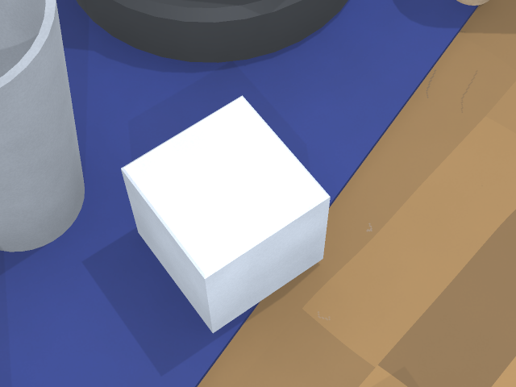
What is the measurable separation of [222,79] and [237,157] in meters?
0.087

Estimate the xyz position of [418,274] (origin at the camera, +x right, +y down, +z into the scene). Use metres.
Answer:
(0.062, 0.031, 0.365)

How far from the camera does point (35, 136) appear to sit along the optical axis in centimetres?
30.2

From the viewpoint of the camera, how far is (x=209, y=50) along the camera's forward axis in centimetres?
39.9

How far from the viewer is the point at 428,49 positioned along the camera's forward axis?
1.355ft

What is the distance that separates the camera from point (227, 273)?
0.315 metres

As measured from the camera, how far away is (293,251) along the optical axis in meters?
0.339

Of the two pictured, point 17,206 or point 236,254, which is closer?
point 236,254

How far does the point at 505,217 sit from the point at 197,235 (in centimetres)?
13.4

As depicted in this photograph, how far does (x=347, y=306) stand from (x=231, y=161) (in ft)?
0.249

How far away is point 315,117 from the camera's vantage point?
397 mm

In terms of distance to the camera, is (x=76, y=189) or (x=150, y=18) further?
(x=150, y=18)

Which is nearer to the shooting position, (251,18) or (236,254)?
(236,254)

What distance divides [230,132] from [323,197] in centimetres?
4.1

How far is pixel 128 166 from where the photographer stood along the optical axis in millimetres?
326

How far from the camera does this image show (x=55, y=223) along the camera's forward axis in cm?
36.0

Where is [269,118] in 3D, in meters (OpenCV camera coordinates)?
(0.005, -0.031, 0.397)

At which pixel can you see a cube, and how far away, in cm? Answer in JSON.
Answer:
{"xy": [228, 211], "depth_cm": 31.7}
